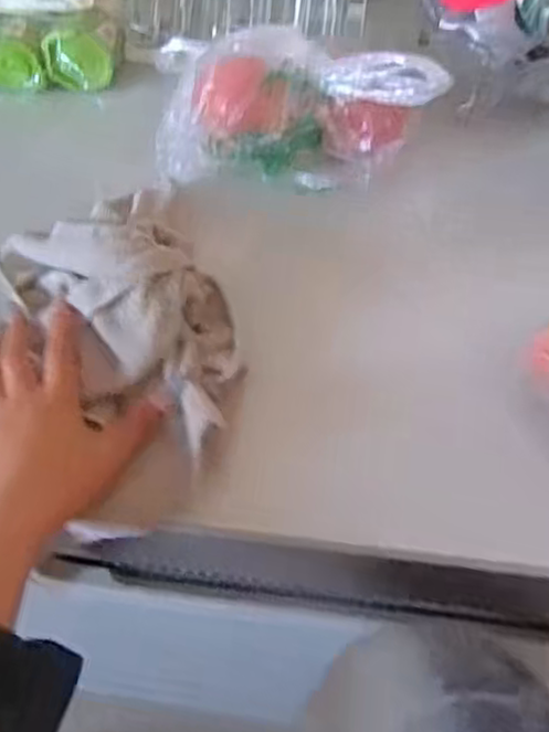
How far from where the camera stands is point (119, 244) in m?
0.49

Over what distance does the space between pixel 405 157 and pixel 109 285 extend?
0.924ft

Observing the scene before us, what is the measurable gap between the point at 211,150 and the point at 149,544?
297 millimetres

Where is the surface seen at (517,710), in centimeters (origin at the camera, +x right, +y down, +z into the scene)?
(10.5, 14.8, 38.9)

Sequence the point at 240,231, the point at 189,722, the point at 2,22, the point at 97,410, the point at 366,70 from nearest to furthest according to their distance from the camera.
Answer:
the point at 97,410
the point at 366,70
the point at 240,231
the point at 2,22
the point at 189,722

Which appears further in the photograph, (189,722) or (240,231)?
(189,722)

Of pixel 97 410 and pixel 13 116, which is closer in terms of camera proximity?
pixel 97 410

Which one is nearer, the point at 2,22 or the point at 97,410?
the point at 97,410

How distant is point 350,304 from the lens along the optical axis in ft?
2.04

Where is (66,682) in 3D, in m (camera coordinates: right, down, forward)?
(-0.104, 0.152, 0.405)

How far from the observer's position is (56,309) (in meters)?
0.50

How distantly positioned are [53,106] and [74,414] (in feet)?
1.26

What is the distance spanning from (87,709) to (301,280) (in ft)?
1.73

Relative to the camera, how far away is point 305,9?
0.64m

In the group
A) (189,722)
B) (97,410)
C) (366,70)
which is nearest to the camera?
(97,410)

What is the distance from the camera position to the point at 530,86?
581 mm

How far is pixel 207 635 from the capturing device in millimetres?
885

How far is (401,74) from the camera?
20.43 inches

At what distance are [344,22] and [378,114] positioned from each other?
144 millimetres

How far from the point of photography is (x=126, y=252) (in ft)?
1.57

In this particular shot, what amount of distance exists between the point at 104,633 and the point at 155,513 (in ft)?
1.57

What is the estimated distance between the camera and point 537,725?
39.1 centimetres

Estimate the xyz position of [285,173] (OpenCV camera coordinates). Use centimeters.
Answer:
(0.9, -15.6, 60.7)
